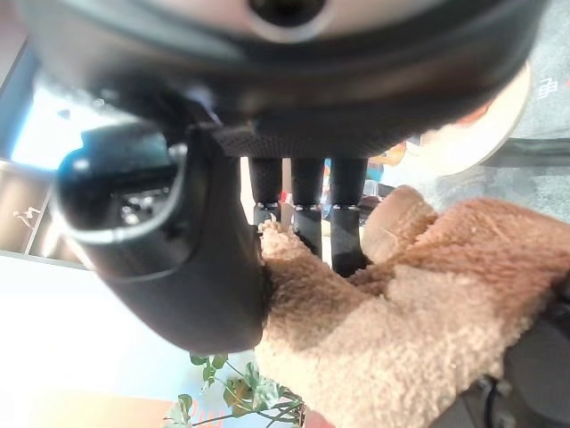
Prompt: The surface at (296, 185) is how far from the camera in cm?
Response: 14 centimeters.

Prompt: Estimate the distance between the camera and the surface at (343, 214). I need it in cm.
Response: 15 centimeters from the camera.

Prompt: Depth estimate for the surface at (507, 335), please. I need it in cm.
Response: The surface at (507, 335) sits about 8 centimeters away.

Prompt: How far off is the surface at (383, 326) from whoever took this picture in cm?
Response: 8 centimeters, roughly.

